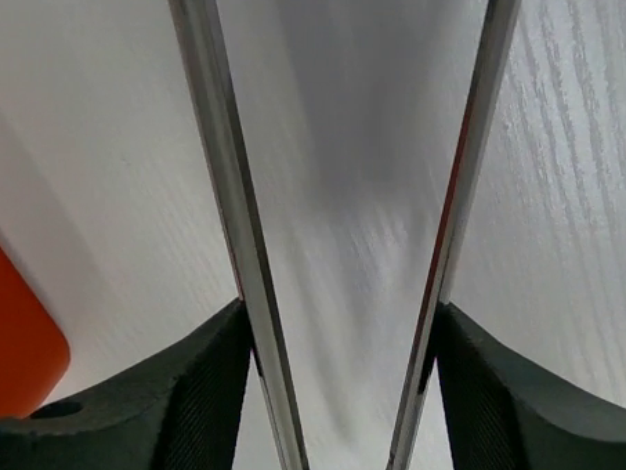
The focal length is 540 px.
The camera's distance to point (376, 332) comes out to 18.4 centimetres.
The camera's distance to point (151, 109) comes out to 15.7 centimetres.
The camera's distance to point (507, 270) comes out to 16.5 centimetres.
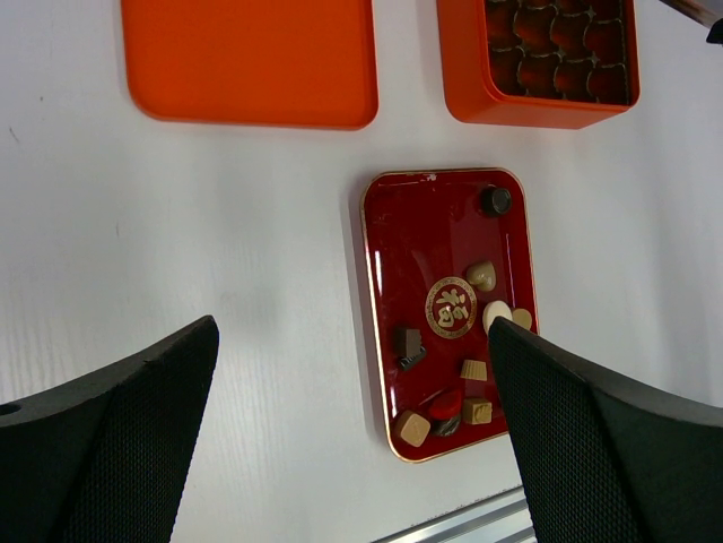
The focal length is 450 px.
The camera's distance to point (350, 460) comes out to 36.1 centimetres.
The camera's distance to point (165, 399) comes out to 10.9 centimetres.
The camera's distance to point (646, 356) comes out to 50.4 centimetres.
